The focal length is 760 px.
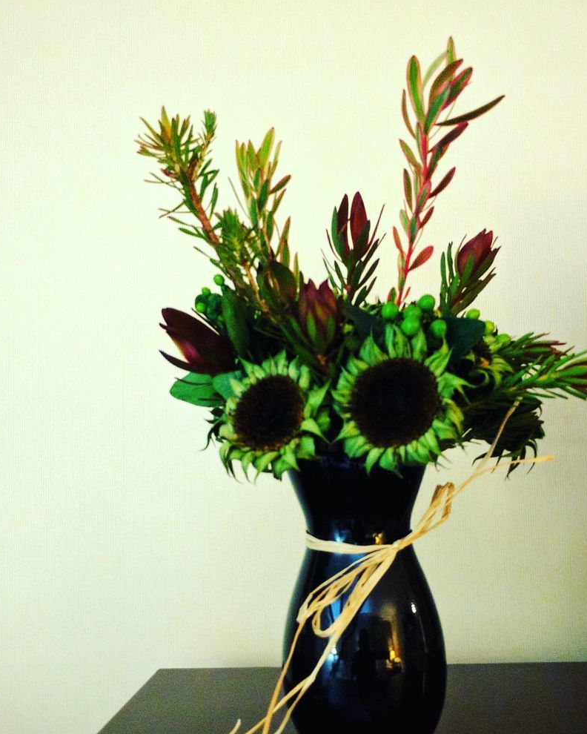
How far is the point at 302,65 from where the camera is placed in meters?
0.99

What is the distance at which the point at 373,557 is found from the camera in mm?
598

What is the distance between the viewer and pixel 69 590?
995 millimetres

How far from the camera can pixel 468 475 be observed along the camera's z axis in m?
0.95

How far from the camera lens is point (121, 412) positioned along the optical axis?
993mm

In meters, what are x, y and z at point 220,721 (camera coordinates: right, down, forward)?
(-0.07, 0.35, 0.74)

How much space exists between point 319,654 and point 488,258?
35 cm

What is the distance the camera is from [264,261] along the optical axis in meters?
0.60

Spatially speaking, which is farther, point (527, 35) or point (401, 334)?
point (527, 35)

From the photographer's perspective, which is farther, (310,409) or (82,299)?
(82,299)

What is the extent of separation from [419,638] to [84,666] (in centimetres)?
57

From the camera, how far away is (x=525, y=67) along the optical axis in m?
0.97

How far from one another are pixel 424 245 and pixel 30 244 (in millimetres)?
514

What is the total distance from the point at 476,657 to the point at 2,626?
621 mm

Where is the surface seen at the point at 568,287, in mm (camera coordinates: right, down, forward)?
(337, -98, 952)

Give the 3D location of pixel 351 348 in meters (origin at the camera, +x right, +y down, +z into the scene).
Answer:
(0.04, -0.01, 0.56)

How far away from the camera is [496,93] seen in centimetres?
97

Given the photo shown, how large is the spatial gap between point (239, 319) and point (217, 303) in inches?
1.5

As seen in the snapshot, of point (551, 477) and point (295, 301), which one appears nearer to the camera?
point (295, 301)

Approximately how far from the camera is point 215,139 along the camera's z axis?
100 cm

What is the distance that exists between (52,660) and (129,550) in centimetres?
18
